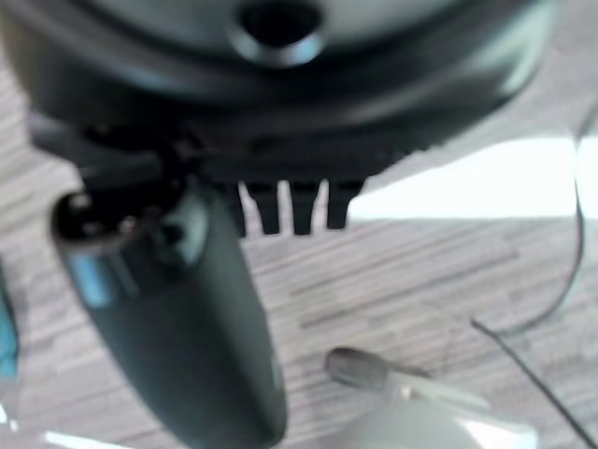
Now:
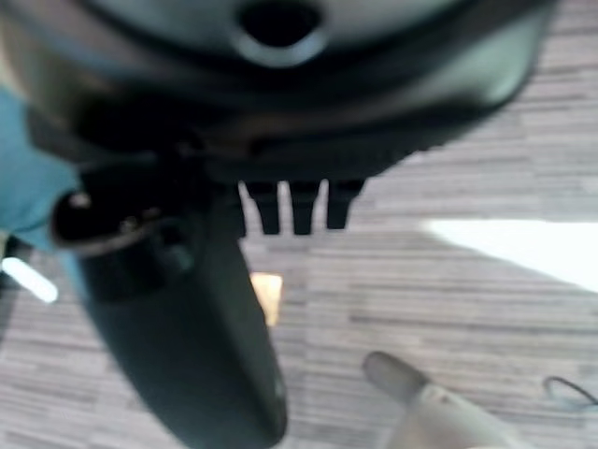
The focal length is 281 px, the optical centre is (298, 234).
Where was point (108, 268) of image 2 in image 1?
on the gripper
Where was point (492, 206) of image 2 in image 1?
[393, 175]
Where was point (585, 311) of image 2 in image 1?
[500, 243]
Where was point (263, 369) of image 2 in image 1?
on the gripper
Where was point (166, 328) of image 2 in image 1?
on the gripper
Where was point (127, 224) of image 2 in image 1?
on the gripper
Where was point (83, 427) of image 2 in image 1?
out of view
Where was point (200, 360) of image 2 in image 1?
on the gripper
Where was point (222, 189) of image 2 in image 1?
on the gripper
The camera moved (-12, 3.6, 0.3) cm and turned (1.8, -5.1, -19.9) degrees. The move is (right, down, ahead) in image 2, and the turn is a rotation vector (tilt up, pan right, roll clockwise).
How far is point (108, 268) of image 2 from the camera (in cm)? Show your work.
In image 1: it moves with the camera, so can't triangulate
Depth by eye ≈ 5.4 cm
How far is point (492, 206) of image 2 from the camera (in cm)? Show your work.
In image 1: (393, 175)
Lens distortion: small
With the camera's turn undone = (393, 175) rotated by (-1.8, 5.1, 19.9) degrees = (434, 223)
Shift in x = 434 - 492 = -58 px
Pixels from centre = 434 - 298 = 136 px
Depth = (focal length · move right - pixels from centre · move ahead) / shift = (281 · (-12) - 136 · 0.3) / (-58) = (-3372 - 40.8) / (-58) = -3412.8 / (-58) = 58.8 cm
